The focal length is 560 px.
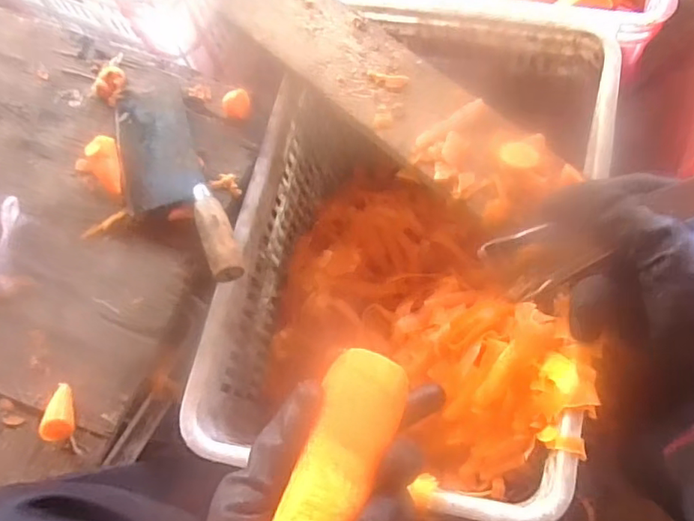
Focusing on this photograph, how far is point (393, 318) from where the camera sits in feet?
2.131

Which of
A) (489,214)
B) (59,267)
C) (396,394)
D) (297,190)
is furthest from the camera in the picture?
(297,190)

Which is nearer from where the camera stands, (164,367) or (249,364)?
(164,367)

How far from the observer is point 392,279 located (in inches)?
26.09

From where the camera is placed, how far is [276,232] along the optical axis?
25.76 inches

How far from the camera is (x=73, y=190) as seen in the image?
59.9cm

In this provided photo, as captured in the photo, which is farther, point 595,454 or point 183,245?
point 595,454

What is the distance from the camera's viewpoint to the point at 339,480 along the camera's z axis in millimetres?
244

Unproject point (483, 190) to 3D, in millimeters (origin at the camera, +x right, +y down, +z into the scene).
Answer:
(131, -67, 530)

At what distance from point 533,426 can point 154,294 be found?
38.6 cm

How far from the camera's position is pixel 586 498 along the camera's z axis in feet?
2.263

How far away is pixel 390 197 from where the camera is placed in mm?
752

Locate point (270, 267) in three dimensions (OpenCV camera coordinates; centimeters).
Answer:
(-8.7, 0.9, 66.2)

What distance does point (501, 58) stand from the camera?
665mm

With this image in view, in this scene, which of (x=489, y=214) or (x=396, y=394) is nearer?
(x=396, y=394)

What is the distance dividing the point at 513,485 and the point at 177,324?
1.215ft

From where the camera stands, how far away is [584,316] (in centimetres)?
29.3

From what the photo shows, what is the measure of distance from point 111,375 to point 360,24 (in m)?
0.437

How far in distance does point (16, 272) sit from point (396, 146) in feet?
1.276

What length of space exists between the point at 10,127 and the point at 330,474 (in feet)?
1.898

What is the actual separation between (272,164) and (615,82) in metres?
0.369

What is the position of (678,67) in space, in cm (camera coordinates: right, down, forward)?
(56.4, -32.9, 92.2)

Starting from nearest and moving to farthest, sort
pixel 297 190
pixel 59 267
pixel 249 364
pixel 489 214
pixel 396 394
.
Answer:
pixel 396 394 → pixel 489 214 → pixel 59 267 → pixel 249 364 → pixel 297 190
